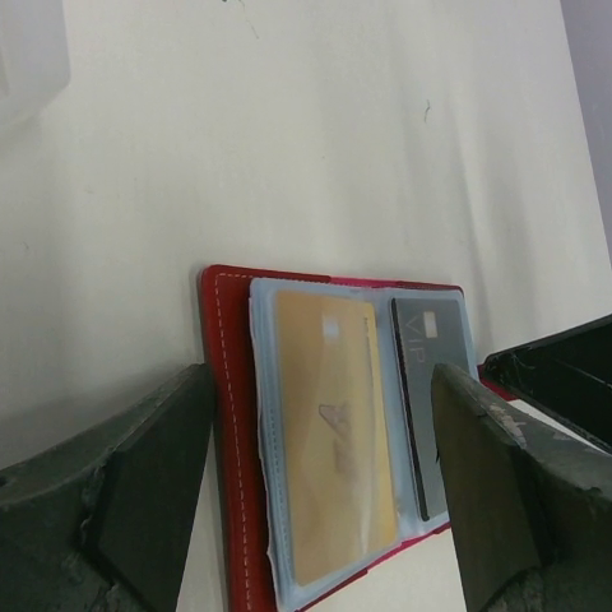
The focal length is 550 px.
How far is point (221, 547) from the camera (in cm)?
14.9
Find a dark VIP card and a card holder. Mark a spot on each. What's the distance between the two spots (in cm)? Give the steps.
Dark VIP card: pixel (429, 325), depth ≈ 23.2 cm
Card holder: pixel (353, 496), depth ≈ 17.7 cm
Offset across the image ≈ 6.3 cm
Depth offset = 23.2 - 17.7 = 5.5 cm
Straight-line distance = √(offset across the image² + depth offset²) = √(6.3² + 5.5²) = 8.4 cm
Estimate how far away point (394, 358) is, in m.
0.212
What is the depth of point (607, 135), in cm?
63.7
